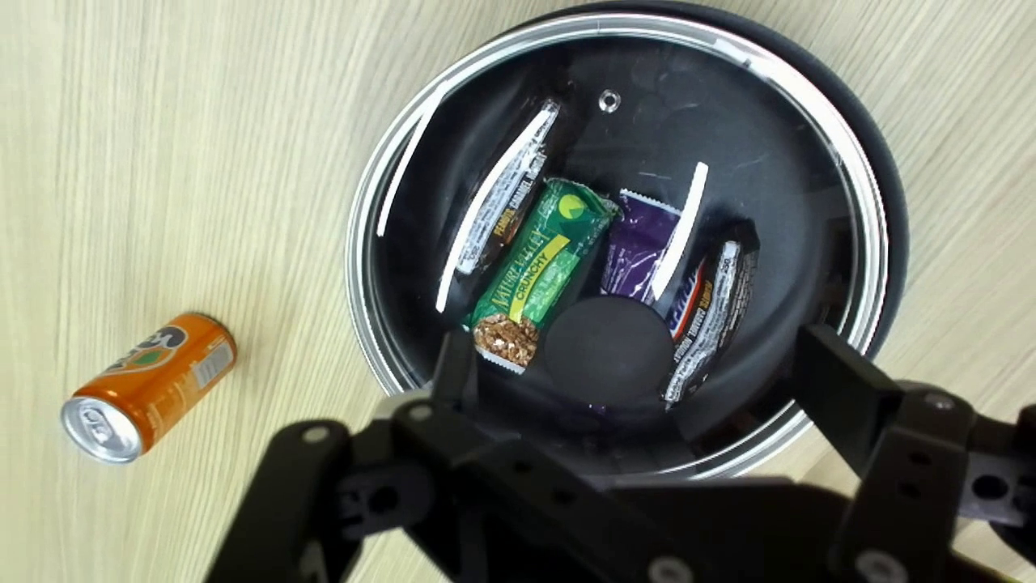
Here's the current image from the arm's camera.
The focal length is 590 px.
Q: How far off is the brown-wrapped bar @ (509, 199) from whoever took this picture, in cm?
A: 33.7 cm
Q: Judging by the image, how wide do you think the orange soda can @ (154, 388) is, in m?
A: 0.056 m
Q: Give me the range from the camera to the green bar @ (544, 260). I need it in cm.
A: 34.7 cm
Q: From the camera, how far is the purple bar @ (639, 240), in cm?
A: 33.4 cm
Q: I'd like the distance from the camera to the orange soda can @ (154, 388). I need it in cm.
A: 38.1 cm
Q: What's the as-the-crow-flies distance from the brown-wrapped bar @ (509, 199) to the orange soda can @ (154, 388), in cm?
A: 26.1 cm
